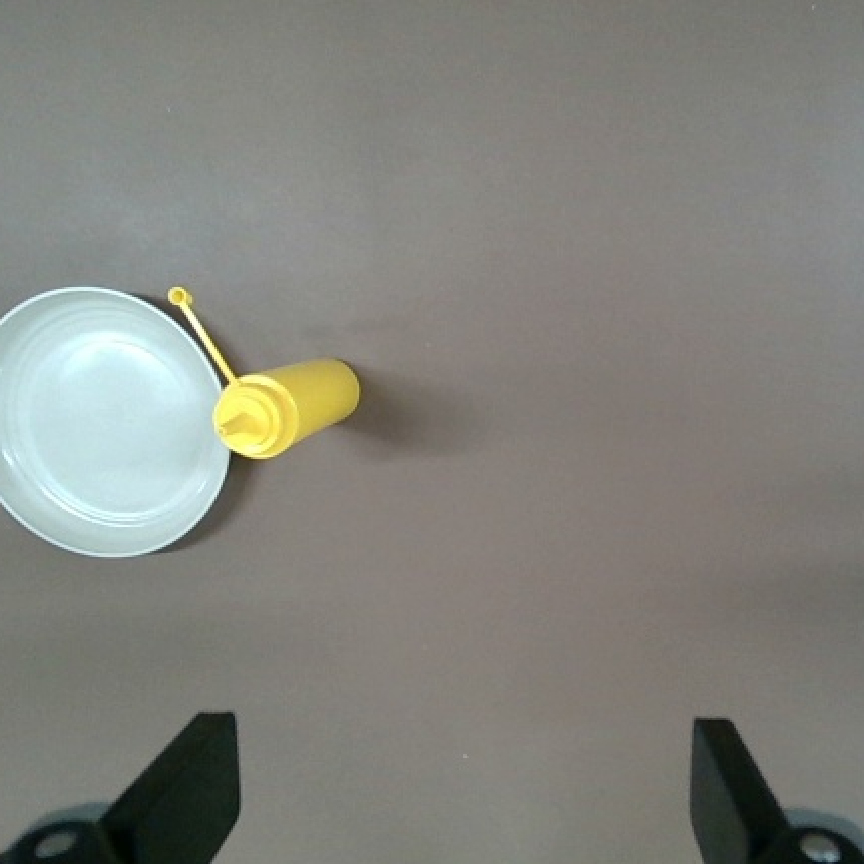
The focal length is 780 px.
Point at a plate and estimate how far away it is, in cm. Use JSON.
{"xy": [91, 393], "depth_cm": 57.5}
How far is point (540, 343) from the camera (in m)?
0.554
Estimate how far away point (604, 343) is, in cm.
55.2
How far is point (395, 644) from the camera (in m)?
0.604
